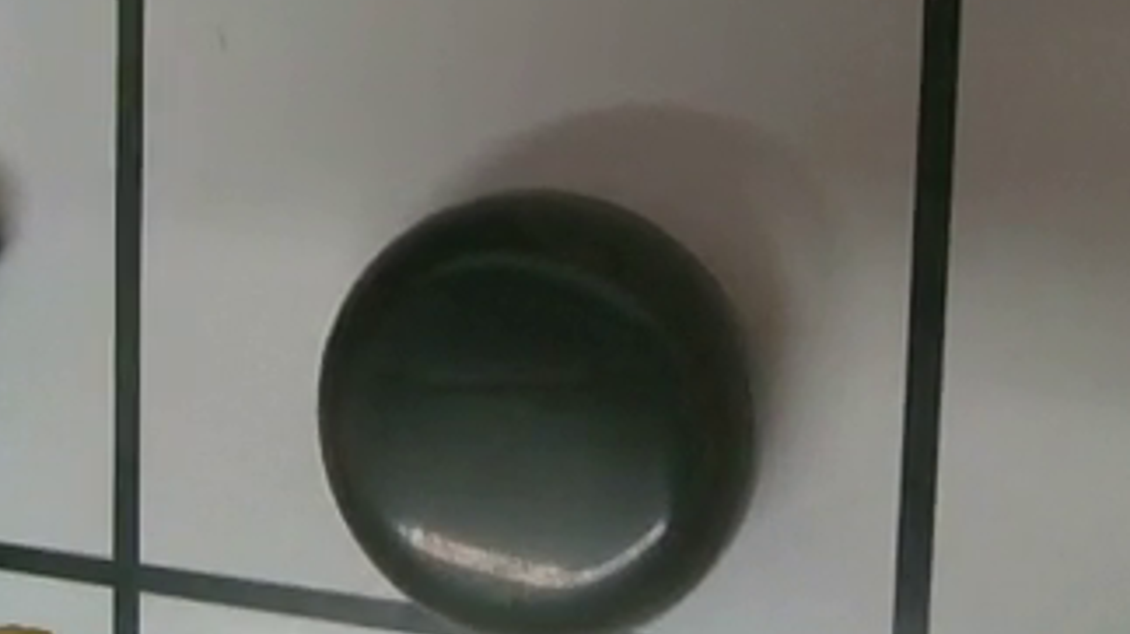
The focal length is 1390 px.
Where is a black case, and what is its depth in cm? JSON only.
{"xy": [537, 418], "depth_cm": 14.3}
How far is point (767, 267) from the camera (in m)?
0.154
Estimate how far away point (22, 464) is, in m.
0.183
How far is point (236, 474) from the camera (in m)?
0.175
